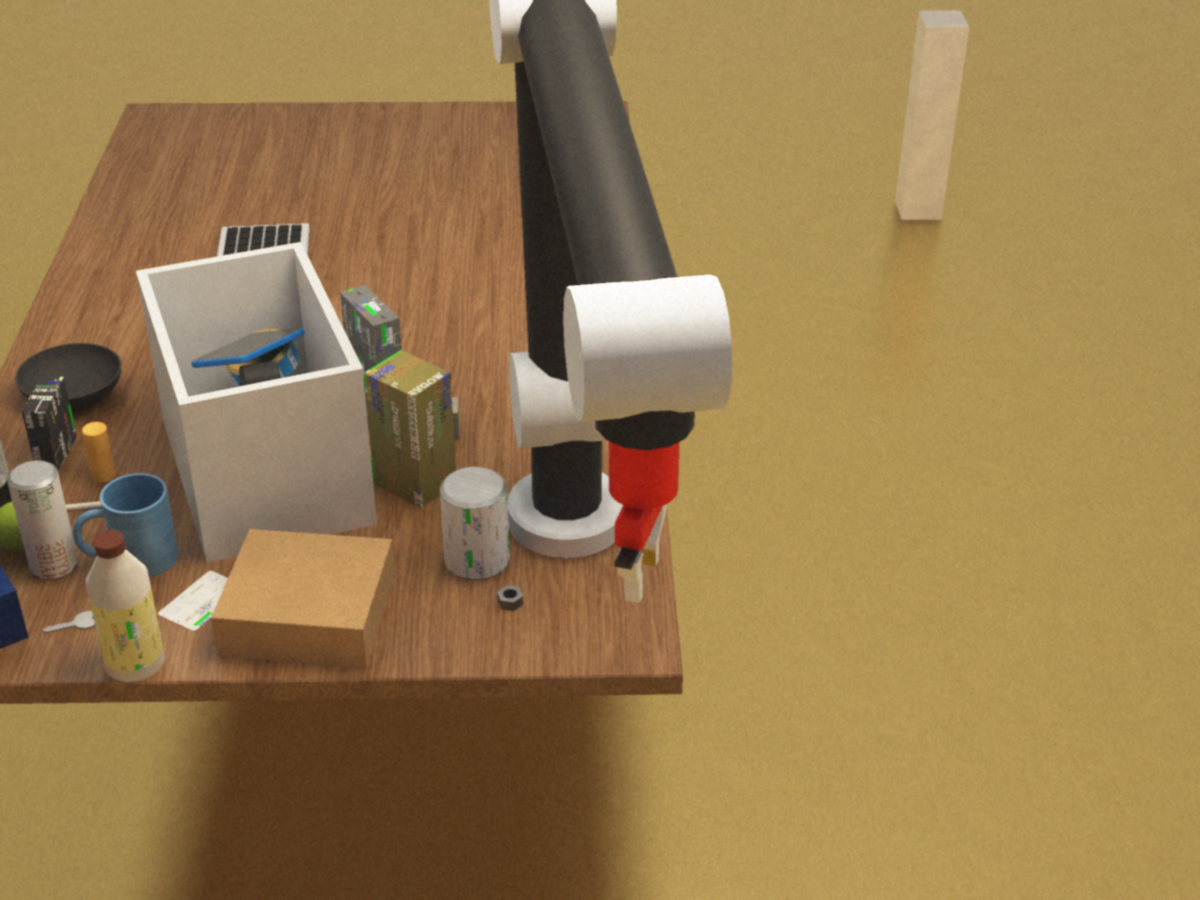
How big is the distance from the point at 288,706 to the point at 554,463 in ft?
3.102

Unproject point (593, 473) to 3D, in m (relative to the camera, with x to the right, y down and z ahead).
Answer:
(-0.007, 0.027, 1.896)

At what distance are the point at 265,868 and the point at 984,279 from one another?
211.2cm

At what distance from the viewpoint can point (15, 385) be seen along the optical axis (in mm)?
2194

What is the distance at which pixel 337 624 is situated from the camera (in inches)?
68.58

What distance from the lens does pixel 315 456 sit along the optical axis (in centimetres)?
187.9

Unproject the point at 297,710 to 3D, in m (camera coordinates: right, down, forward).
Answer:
(-0.473, 0.407, 2.609)

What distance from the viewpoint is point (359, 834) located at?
2.409m

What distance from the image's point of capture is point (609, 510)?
193.3 cm

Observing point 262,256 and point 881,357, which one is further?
point 881,357

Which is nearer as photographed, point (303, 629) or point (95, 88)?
point (303, 629)

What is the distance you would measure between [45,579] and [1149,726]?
166.6 cm

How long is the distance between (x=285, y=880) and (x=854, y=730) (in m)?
0.885

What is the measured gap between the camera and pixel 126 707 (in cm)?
261.1

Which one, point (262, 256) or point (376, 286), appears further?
point (376, 286)

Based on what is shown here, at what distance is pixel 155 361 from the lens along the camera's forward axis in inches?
79.51

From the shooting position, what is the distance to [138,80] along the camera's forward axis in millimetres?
4512
